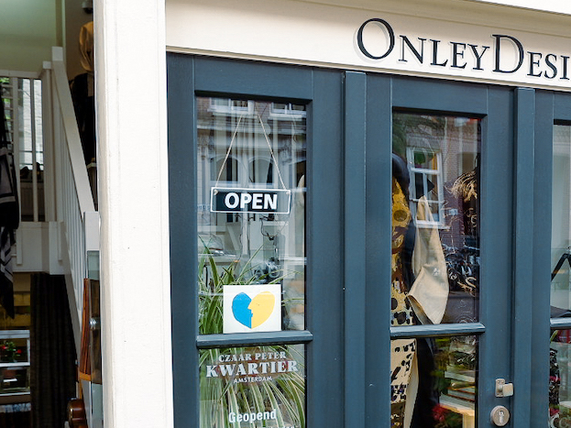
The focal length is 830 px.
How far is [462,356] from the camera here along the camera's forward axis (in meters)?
2.81

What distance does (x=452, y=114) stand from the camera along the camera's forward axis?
2.81m

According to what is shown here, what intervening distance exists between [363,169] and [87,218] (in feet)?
4.15

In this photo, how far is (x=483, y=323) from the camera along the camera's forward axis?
2.79 meters

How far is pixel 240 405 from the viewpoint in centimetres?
257

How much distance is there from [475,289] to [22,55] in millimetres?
8335

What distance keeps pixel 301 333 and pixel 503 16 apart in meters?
1.25

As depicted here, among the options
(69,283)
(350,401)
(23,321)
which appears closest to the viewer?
(350,401)

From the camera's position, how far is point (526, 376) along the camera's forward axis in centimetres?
281

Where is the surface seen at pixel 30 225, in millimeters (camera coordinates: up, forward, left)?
(-118, 6980, 1977)

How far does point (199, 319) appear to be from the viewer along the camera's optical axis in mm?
2515

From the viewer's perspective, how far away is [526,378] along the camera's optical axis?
2808mm

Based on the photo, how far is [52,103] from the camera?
6261mm

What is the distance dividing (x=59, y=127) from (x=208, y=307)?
12.4 feet

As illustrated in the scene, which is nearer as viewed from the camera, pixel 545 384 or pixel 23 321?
pixel 545 384

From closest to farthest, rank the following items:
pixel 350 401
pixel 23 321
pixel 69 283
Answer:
pixel 350 401, pixel 69 283, pixel 23 321

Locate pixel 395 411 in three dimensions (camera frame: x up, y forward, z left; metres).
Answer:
(-0.67, 2.74, -0.37)

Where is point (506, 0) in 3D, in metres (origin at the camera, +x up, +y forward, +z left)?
(0.69, 2.70, -0.71)

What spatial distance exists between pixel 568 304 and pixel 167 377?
1530mm

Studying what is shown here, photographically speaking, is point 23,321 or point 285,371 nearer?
point 285,371

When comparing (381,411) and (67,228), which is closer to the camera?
(381,411)

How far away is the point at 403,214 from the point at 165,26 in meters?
0.96

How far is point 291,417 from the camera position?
261cm
